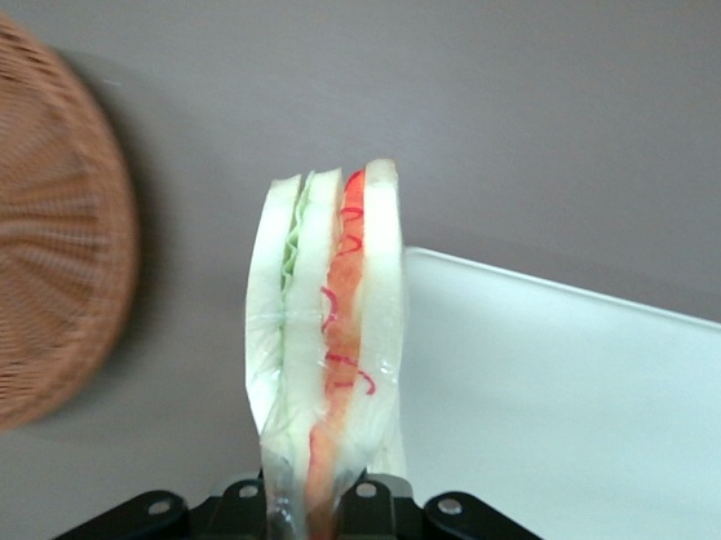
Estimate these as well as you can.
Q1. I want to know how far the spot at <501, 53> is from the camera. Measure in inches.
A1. 13.7

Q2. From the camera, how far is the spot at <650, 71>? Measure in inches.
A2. 13.5

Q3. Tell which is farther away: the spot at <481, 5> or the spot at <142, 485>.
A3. spot at <142, 485>

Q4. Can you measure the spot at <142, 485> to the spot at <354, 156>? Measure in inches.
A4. 12.2

